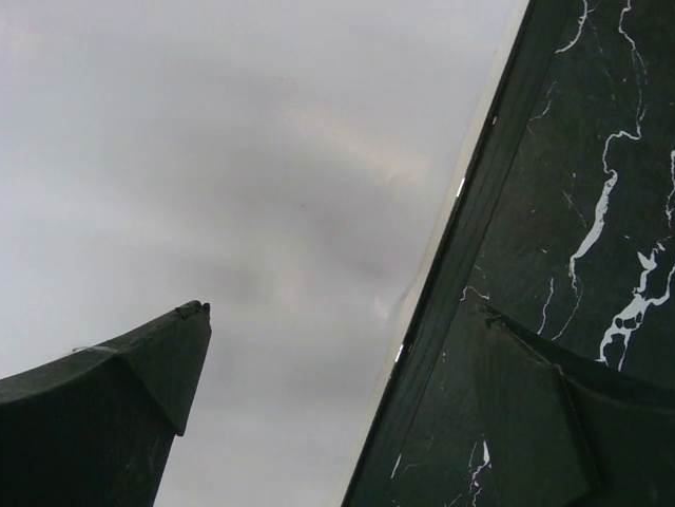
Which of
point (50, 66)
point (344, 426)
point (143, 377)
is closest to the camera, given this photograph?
point (143, 377)

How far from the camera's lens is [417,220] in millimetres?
226

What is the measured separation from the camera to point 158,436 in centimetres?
11.3

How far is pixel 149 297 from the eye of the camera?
22.8cm

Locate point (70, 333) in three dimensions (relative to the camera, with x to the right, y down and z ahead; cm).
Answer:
(-13.1, 3.9, 22.8)

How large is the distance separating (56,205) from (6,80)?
0.057 m

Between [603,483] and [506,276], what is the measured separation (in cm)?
17.7

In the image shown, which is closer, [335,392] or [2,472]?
[2,472]

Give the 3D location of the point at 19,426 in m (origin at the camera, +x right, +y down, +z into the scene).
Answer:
(-0.046, 0.025, 0.067)

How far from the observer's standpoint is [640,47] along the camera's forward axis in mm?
220

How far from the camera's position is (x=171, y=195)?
0.722ft

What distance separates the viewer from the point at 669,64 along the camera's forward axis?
22.2 cm

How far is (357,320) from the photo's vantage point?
23.4cm

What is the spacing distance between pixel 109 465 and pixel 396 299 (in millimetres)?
161

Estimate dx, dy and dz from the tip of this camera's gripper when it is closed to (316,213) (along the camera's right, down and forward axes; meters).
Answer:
(-0.009, -0.038, 0.074)

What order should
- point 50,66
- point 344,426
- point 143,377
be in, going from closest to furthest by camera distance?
point 143,377, point 50,66, point 344,426

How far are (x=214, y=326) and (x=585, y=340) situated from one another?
198 mm

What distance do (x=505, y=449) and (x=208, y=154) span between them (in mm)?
176

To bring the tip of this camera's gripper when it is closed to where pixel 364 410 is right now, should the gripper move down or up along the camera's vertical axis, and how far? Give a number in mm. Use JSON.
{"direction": "down", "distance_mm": 64}

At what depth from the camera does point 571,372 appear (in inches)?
3.32

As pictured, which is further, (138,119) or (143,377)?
(138,119)

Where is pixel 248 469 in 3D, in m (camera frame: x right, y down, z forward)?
(-0.047, 0.115, 0.245)

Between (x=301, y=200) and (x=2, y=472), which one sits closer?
(x=2, y=472)

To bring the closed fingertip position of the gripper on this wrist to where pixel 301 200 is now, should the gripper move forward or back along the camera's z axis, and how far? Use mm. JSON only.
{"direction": "forward", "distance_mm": 73}

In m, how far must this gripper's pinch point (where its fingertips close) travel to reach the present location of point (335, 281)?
0.081

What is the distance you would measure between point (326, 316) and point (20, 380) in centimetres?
15.6

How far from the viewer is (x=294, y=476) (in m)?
0.247
